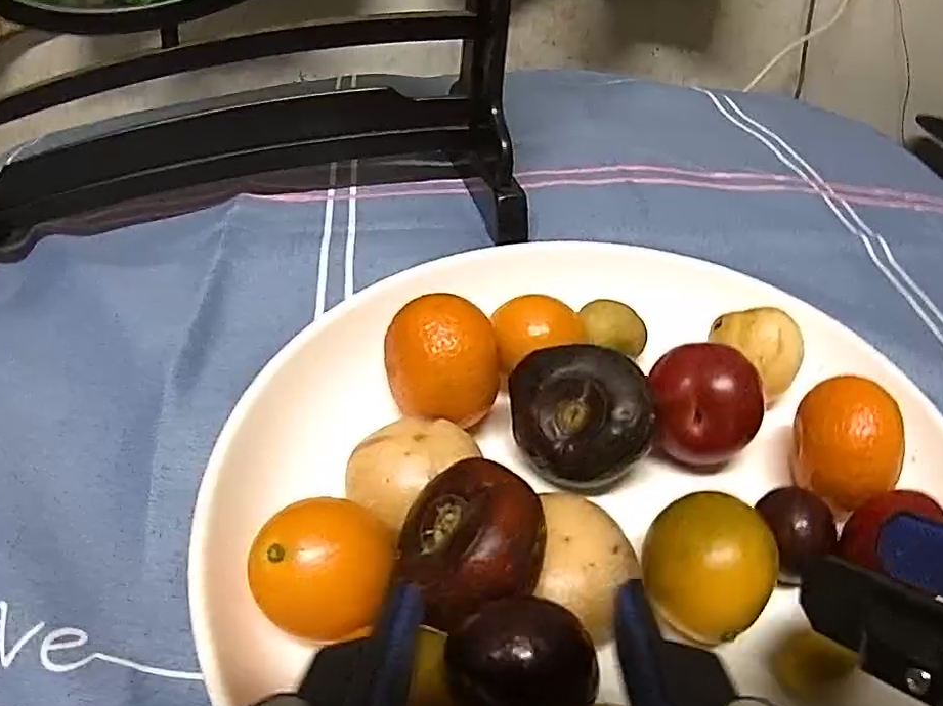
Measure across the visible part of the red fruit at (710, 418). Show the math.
True size ≈ 4.0 cm
Opposite edges: (698, 343), (718, 464)
Apparent size = √((718 − 698)² + (464 − 343)²) = 123 px
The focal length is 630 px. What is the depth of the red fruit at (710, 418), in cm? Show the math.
Distance = focal length × true size ÷ apparent size = 630 × 4.0 ÷ 123 = 20.5 cm
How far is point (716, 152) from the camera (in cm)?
38.5
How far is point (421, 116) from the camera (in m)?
0.32
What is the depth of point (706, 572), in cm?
14.9
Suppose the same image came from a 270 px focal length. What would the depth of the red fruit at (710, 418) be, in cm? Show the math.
Distance = focal length × true size ÷ apparent size = 270 × 4.0 ÷ 123 = 8.8 cm
